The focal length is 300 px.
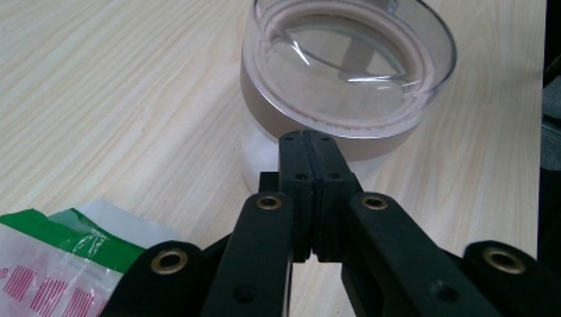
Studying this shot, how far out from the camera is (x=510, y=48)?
0.294 m

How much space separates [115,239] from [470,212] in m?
0.208

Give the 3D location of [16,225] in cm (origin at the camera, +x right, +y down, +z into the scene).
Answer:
(-11.4, 2.9, 13.1)

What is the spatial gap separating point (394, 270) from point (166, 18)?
27.2cm

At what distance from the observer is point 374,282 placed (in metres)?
0.068

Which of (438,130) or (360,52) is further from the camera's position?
(438,130)

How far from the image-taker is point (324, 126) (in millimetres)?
123

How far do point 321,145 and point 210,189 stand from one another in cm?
10.4

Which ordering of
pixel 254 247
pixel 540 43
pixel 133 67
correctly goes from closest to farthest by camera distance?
pixel 254 247 → pixel 133 67 → pixel 540 43

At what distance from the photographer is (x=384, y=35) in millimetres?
146

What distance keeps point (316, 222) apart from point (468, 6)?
0.354 metres

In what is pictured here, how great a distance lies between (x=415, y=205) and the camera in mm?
197

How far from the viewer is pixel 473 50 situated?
0.932ft

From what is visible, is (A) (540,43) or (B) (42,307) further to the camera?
(A) (540,43)

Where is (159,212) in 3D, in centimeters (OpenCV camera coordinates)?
(-7.0, 3.2, 17.6)

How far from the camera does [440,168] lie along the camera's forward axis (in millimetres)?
214

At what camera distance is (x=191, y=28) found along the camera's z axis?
25.4 centimetres

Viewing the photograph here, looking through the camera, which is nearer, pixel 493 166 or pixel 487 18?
pixel 493 166

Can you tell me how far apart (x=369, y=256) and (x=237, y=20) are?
0.253 meters

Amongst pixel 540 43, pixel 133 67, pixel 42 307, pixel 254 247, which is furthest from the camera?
pixel 540 43

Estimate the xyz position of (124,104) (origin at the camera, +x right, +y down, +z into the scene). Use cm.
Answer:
(-10.8, -3.8, 20.9)

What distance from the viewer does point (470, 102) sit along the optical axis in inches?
9.83
